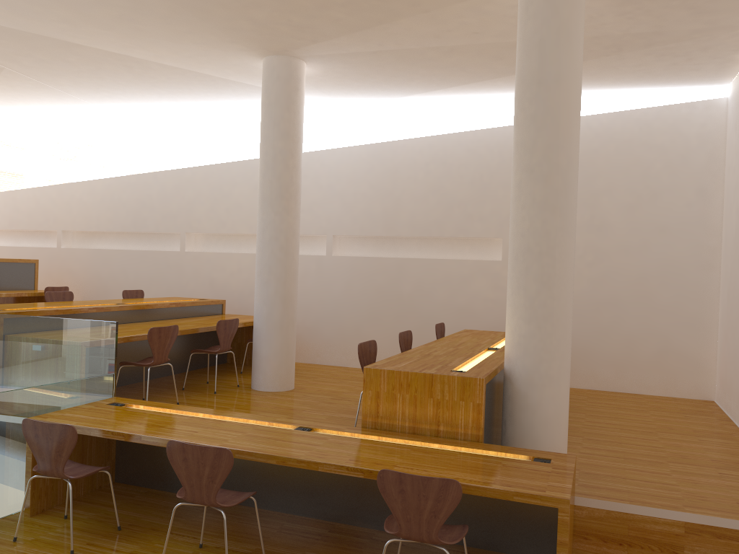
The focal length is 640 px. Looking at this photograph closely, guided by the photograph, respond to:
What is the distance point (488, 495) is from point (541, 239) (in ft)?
5.72

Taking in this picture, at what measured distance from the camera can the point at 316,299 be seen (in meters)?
8.12

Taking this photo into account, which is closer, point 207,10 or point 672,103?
point 207,10

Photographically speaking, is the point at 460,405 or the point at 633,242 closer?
the point at 460,405

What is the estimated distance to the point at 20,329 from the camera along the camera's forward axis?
487 cm

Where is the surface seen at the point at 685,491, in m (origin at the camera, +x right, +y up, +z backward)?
(1.83, -1.24, -3.71)

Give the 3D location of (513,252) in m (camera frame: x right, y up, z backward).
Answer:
(0.94, 0.16, -4.19)

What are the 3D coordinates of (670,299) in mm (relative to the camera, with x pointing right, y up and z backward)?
(3163, -239, -6735)

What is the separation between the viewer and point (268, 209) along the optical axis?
20.4 ft

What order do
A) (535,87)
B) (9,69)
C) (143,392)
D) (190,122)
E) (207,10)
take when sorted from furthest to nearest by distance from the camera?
(190,122) → (9,69) → (143,392) → (207,10) → (535,87)

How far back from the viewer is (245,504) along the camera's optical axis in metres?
4.23

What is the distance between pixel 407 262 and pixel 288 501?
4066 mm

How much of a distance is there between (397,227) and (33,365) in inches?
169

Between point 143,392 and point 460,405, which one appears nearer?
point 460,405

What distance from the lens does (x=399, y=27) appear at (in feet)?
17.2

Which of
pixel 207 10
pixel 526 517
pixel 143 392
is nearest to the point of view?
pixel 526 517

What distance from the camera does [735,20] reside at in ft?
15.6

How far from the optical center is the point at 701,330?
21.8 feet

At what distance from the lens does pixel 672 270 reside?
6.73 metres

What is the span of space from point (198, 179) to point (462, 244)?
147 inches

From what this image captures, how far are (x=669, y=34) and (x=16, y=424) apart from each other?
5500mm

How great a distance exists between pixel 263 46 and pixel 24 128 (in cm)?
592

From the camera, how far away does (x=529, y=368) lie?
13.4 feet
